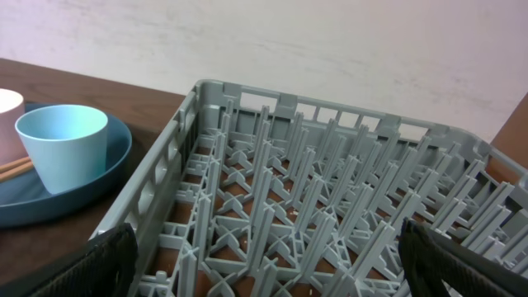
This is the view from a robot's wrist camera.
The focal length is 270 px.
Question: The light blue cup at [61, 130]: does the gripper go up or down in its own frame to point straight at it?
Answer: down

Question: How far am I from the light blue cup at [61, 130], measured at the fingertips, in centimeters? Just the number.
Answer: 29.8

